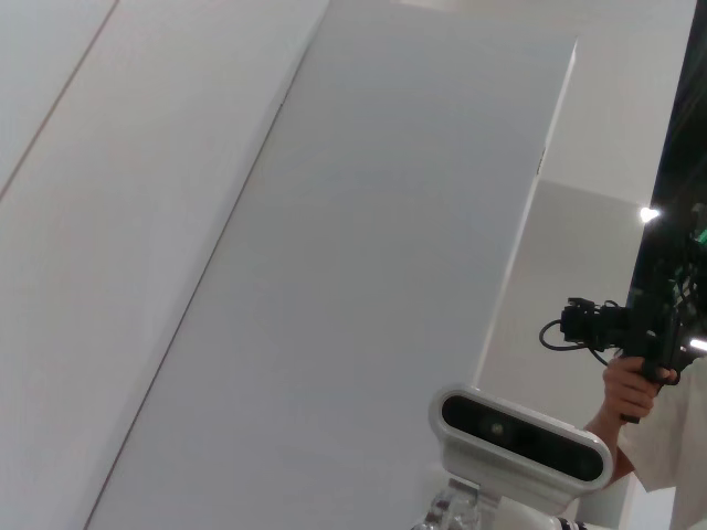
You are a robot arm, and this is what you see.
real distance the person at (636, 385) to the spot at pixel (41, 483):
73.1 centimeters
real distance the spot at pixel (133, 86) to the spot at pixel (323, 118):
37.4 centimeters
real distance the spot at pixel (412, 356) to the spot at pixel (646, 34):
170.5 centimeters
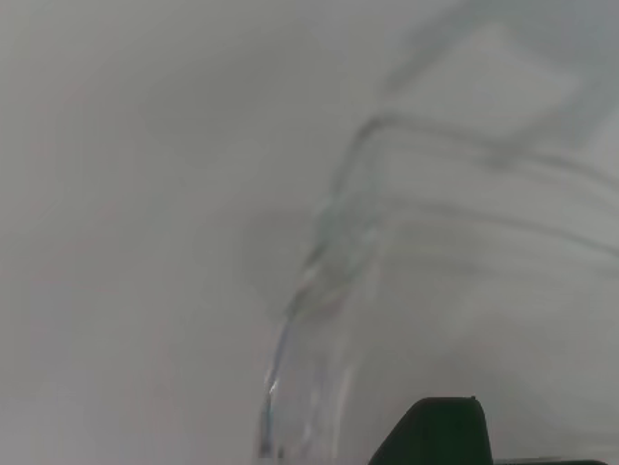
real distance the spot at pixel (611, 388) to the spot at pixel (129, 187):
23.8 centimeters
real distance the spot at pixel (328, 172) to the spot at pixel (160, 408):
13.1 centimeters
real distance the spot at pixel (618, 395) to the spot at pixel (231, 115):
22.3 centimeters
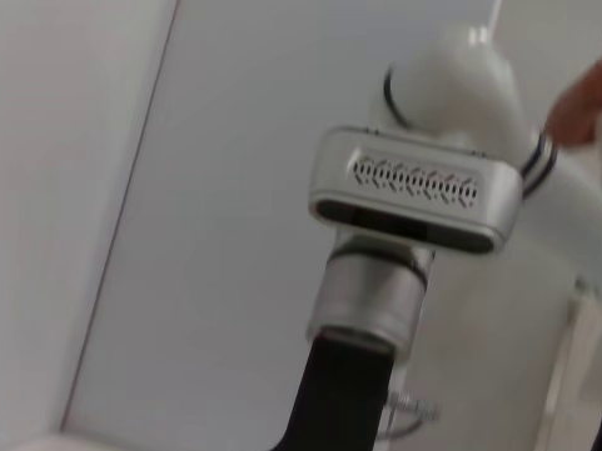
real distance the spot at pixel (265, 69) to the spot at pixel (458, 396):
121.8 centimeters
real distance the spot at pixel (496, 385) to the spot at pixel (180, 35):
129.3 centimeters
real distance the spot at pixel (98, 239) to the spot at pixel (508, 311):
124.8 centimeters
